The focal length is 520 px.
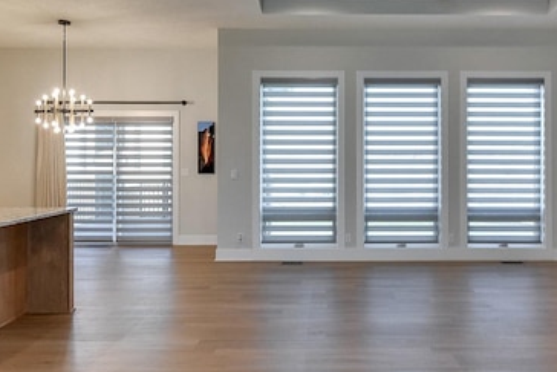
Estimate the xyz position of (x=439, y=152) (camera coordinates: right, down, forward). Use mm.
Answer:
(2138, -445, 6709)

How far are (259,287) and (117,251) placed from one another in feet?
10.7

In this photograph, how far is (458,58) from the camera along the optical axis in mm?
6611

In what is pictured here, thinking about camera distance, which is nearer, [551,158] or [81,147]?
[551,158]

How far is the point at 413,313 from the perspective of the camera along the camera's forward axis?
453cm

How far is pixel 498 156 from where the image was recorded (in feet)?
21.8

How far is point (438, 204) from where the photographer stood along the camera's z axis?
22.2 feet

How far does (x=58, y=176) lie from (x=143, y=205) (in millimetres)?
1321

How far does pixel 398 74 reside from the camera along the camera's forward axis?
264 inches

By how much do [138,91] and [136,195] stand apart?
1.64 metres

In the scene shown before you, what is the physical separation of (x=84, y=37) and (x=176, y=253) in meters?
3.33

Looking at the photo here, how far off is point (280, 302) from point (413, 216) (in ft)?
8.53

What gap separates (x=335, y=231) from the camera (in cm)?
694

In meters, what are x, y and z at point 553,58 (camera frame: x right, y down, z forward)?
(3.62, -1.67, 6.45)

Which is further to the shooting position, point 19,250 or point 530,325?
point 19,250

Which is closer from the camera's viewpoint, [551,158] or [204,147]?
[551,158]

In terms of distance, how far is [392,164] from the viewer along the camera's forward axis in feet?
22.3

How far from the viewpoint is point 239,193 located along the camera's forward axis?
7003mm

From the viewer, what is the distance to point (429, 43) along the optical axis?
665cm

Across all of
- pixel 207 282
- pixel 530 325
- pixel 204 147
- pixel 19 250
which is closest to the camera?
pixel 530 325

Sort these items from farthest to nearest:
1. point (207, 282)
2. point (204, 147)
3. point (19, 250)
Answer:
point (204, 147)
point (207, 282)
point (19, 250)

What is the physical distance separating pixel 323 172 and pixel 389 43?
1.91 meters

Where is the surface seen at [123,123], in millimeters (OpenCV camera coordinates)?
(-2410, -1007, 8565)
